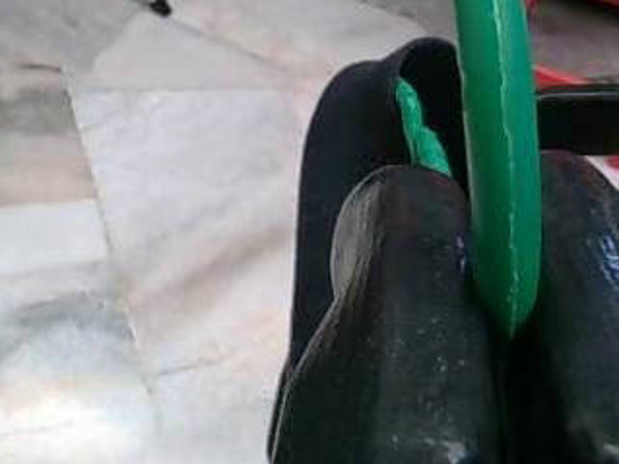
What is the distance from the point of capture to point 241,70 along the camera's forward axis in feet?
4.42

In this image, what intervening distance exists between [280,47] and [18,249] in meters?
0.55

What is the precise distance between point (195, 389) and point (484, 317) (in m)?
0.96

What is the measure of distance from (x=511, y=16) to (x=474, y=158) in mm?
12

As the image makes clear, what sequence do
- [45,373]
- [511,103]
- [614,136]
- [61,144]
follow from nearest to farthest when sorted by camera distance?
[511,103]
[614,136]
[45,373]
[61,144]

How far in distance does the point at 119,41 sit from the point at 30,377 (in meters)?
0.62

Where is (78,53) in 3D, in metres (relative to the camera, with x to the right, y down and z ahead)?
(-0.384, -0.301, 1.358)

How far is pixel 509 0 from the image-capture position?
6.1 cm

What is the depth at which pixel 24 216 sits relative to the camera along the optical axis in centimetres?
114.6

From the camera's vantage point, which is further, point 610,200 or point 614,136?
point 614,136

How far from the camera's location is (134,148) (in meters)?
1.23

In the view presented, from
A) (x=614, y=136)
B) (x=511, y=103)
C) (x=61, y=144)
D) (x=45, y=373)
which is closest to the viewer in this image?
(x=511, y=103)

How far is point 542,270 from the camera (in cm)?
6.8

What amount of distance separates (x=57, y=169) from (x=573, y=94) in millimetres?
1037

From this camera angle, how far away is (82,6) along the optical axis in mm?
1436

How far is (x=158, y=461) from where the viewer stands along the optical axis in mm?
944

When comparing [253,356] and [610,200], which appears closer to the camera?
[610,200]

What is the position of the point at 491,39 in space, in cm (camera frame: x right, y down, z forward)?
(1.4, -1.5, 6.0)

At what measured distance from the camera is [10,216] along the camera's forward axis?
1.15 m

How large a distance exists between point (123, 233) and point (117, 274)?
6.7 cm

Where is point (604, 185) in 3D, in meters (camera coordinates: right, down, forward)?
(0.031, -0.005, 0.080)

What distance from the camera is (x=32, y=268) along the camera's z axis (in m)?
1.09

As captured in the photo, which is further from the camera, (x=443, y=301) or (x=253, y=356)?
(x=253, y=356)
